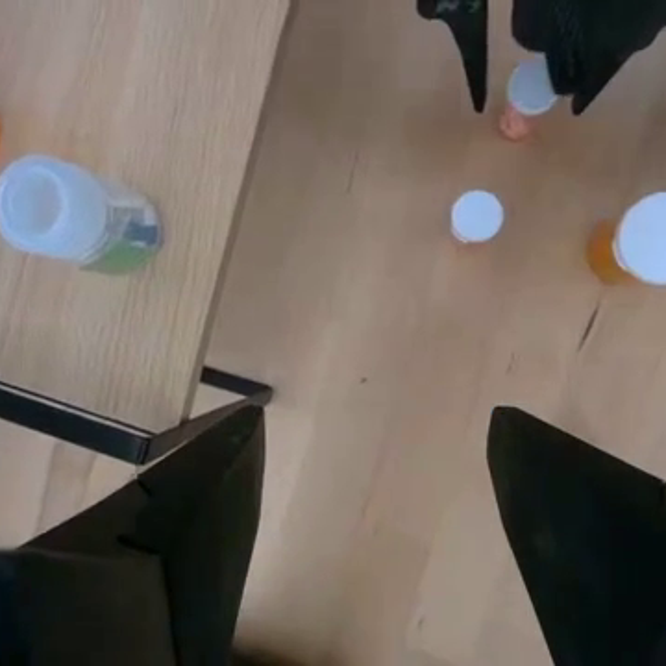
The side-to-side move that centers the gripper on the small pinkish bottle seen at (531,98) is 3.9 inches right.
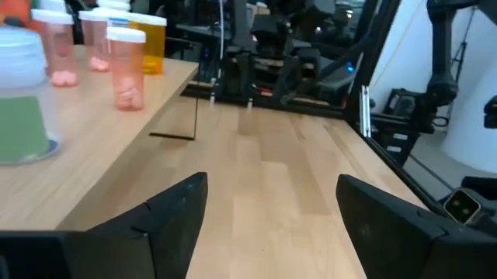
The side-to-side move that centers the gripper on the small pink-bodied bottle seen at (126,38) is 4.1 inches left.
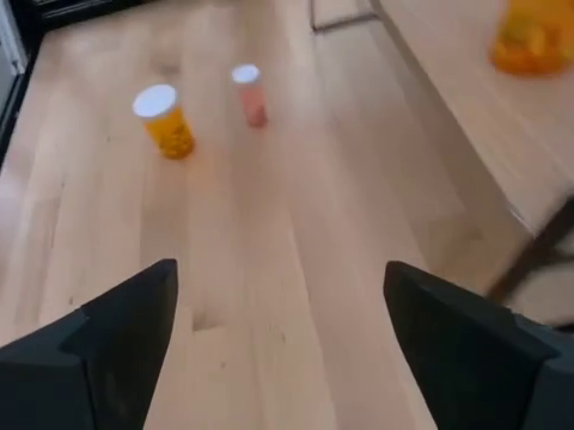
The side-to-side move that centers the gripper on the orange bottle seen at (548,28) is 4.8 inches right.
